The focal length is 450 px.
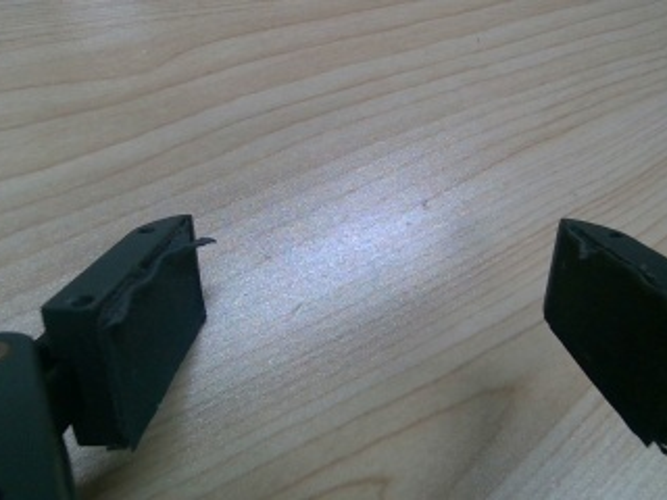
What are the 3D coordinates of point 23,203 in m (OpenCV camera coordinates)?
(-0.071, -0.011, 0.106)

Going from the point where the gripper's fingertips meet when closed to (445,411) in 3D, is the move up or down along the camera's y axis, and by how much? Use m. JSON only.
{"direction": "down", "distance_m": 0.043}

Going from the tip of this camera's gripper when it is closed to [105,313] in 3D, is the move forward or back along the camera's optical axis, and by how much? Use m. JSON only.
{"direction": "back", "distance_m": 0.043}

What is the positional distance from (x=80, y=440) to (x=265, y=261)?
0.056 m

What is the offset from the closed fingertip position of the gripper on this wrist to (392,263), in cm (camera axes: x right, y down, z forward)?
(0.8, 0.8, 1.4)

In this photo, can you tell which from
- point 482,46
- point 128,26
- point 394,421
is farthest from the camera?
point 482,46

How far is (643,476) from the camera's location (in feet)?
0.368

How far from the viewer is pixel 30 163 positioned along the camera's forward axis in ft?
0.361

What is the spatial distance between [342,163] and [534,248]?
0.209 feet

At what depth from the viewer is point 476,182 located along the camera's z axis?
14.2 cm

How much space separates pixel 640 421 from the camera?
0.075 meters

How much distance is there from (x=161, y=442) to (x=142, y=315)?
35mm

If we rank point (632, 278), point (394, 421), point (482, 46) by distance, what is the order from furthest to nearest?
point (482, 46)
point (394, 421)
point (632, 278)

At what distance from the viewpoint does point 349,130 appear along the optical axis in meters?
0.138

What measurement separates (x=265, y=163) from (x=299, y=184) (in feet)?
0.036

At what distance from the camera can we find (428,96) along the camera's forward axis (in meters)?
0.153

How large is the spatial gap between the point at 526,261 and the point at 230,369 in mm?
90

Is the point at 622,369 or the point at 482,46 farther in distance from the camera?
the point at 482,46

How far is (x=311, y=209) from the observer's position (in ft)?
0.404

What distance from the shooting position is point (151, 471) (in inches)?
3.51

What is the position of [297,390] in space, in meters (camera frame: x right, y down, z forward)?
(-0.008, 0.032, 0.102)

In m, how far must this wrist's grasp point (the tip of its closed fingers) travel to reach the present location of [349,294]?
0.018

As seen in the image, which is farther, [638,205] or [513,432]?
[638,205]

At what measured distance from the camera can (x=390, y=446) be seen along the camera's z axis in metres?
0.101

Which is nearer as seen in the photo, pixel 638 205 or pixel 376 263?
pixel 376 263

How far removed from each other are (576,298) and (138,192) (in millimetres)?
103

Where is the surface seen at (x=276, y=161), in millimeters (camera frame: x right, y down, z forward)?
(-16, -25, 127)
